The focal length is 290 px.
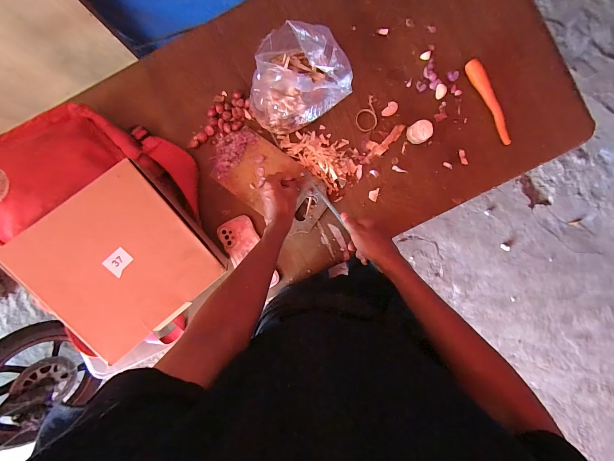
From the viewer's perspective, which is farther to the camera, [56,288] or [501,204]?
[501,204]

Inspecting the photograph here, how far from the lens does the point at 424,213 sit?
0.620 meters

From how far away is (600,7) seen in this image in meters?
1.334

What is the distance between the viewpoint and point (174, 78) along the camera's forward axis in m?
0.641

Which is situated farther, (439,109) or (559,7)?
(559,7)

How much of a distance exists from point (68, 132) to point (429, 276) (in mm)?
1339

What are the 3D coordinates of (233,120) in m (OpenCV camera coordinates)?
(-0.160, -0.239, 0.632)

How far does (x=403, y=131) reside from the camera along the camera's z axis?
61.9cm

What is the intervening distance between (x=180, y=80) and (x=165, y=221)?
0.344m

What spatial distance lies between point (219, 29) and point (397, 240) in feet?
3.477

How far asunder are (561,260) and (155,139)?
66.81 inches

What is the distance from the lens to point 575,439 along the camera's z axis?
1.366 metres

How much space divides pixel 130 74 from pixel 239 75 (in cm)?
23.5

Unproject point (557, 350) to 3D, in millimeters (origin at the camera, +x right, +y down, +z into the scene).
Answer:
(1163, 556, 1343)

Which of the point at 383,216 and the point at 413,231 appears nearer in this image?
the point at 383,216

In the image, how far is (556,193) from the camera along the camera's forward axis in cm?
135.4

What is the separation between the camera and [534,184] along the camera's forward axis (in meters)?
1.355

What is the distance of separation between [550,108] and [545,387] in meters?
1.325

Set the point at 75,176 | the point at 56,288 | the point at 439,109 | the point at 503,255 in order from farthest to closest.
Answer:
the point at 503,255 → the point at 439,109 → the point at 75,176 → the point at 56,288

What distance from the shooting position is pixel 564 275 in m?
1.335

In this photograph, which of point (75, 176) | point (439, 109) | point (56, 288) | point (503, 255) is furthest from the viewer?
point (503, 255)

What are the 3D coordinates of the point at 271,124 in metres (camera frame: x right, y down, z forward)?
(-0.072, -0.214, 0.584)

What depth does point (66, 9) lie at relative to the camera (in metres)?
0.742
